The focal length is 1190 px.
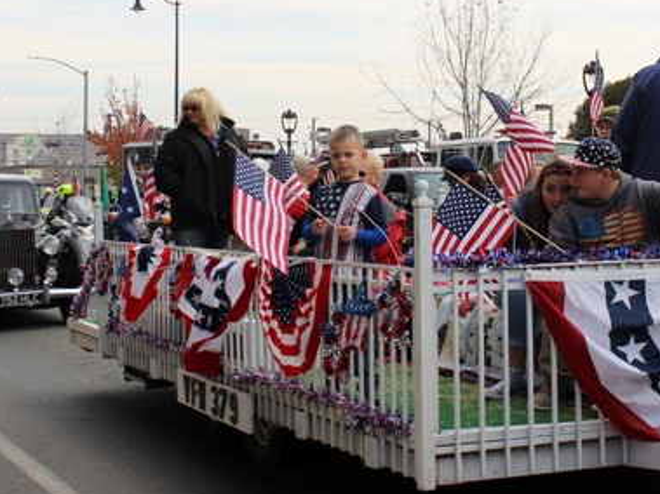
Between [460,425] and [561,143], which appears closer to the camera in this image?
[460,425]

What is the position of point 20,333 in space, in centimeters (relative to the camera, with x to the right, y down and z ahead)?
(-389, 108, 1498)

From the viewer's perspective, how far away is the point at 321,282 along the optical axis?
5.69 m

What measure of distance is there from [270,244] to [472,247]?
103 centimetres

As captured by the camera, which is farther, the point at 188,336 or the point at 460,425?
the point at 188,336

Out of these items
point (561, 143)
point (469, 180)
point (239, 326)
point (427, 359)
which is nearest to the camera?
point (427, 359)

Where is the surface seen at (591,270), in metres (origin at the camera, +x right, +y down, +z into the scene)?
(1.11, 0.10, 5.08)

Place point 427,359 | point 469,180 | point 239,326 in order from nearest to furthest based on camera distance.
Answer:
point 427,359
point 239,326
point 469,180

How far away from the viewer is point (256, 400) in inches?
253

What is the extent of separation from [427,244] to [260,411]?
1990 millimetres

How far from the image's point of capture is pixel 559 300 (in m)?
4.93

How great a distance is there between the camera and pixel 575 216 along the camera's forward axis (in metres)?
6.15

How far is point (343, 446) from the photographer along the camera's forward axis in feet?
18.0

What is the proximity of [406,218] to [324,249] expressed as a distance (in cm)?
167

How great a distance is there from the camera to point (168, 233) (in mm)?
9320

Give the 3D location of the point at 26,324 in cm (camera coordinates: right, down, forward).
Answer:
(-405, 103, 1596)

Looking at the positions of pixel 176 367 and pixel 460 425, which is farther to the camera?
pixel 176 367

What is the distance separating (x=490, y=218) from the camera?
5777 mm

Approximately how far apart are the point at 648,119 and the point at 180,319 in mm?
3160

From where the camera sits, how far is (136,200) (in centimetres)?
978

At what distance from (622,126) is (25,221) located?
10378 mm

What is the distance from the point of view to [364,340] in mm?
5304

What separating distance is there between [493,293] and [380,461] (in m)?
0.88
